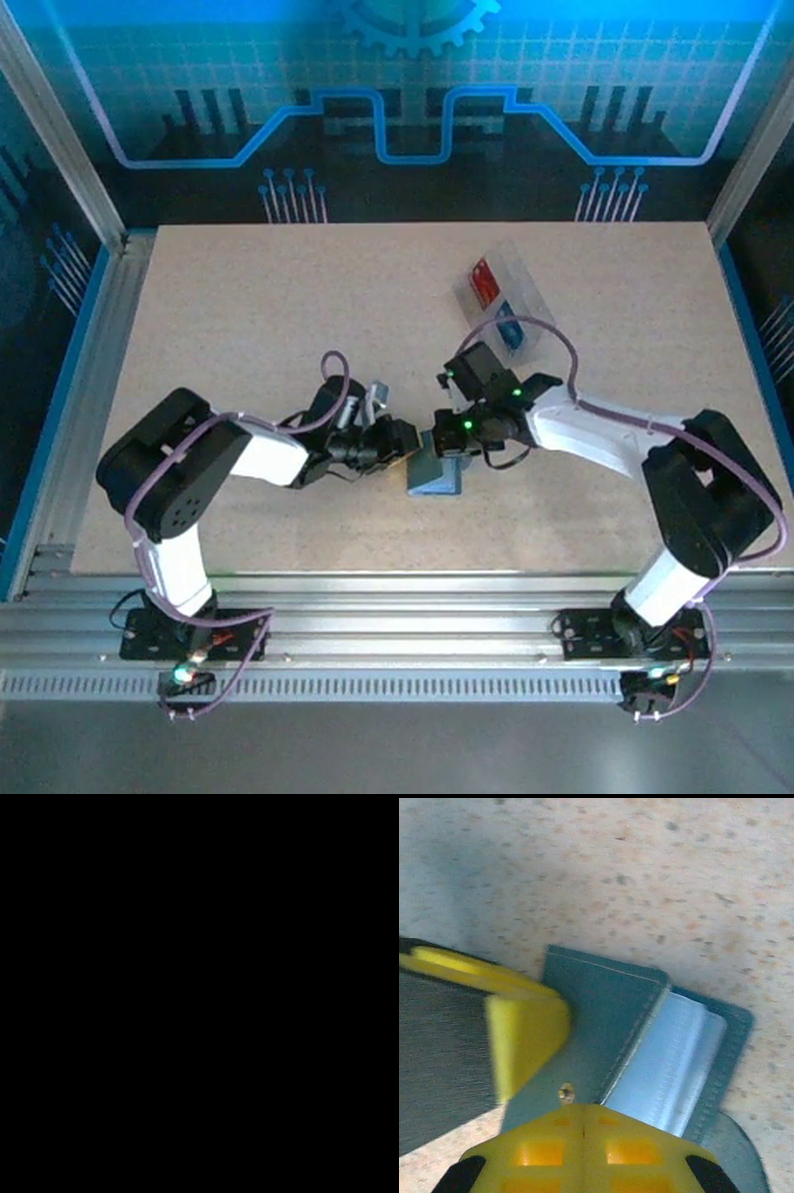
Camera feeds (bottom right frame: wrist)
claw tip to the small metal snap seen at 567,1089 distance: 3.2 centimetres
